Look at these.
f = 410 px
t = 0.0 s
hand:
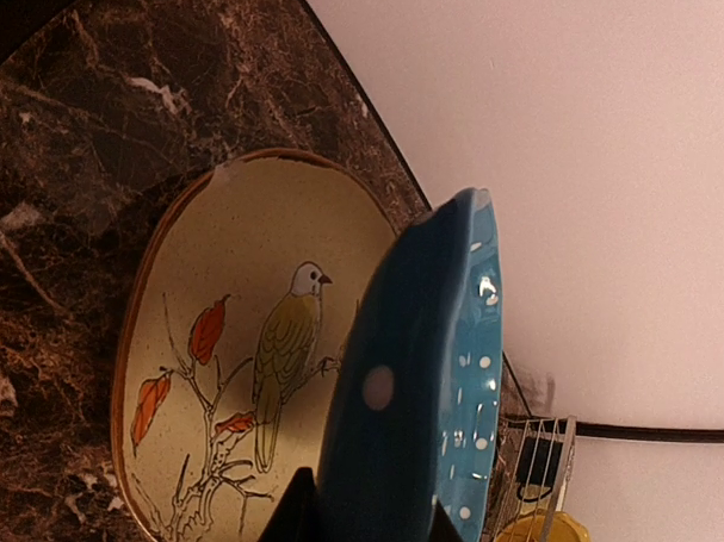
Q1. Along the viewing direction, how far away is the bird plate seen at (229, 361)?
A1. Approximately 158 mm.

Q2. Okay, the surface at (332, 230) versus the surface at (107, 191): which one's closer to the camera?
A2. The surface at (107, 191).

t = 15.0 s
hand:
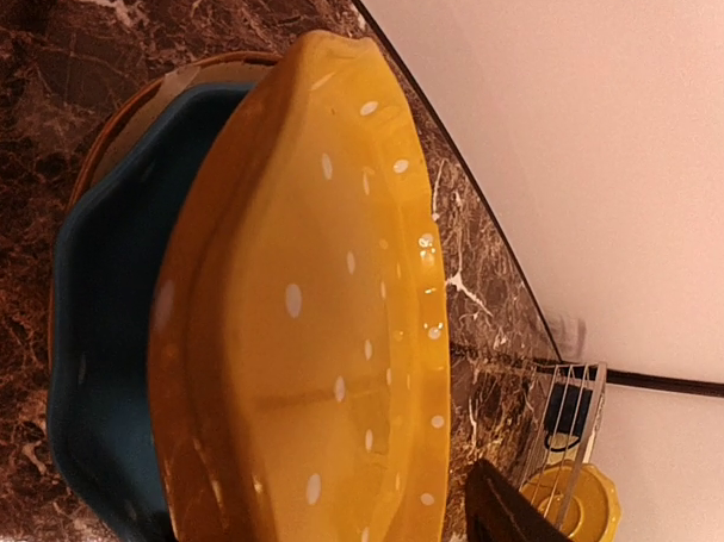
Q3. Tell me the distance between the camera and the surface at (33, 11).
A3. Approximately 85 mm.

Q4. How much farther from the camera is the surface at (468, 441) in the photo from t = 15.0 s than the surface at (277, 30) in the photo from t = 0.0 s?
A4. 214 mm.

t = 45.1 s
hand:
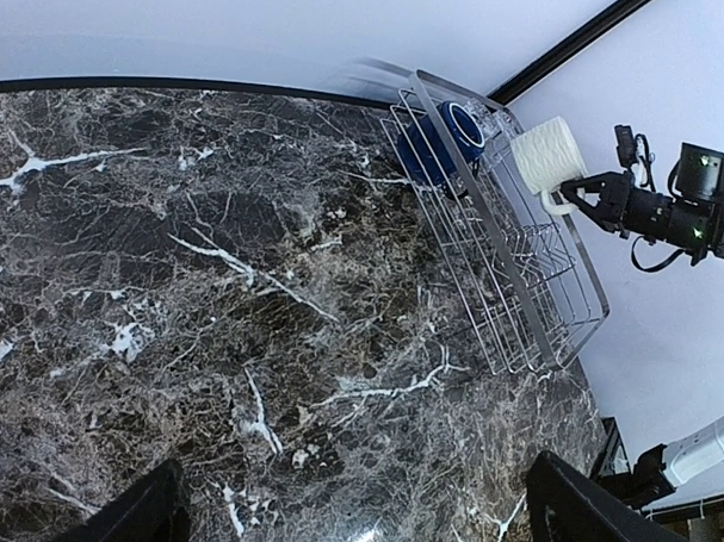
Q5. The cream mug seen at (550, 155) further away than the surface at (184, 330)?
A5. Yes.

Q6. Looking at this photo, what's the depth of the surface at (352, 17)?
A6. Approximately 421 mm.

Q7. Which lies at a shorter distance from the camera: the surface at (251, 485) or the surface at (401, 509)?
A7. The surface at (251, 485).

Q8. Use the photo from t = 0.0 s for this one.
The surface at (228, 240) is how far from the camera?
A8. Approximately 150 mm.

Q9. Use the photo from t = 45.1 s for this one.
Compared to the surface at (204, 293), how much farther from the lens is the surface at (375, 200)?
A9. Approximately 185 mm.

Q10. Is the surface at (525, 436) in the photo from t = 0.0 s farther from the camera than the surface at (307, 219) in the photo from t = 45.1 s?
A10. Yes.

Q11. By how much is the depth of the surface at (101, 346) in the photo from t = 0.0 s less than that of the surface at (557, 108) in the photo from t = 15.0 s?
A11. 149 mm.

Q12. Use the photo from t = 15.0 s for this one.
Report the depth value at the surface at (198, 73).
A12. Approximately 116 mm.

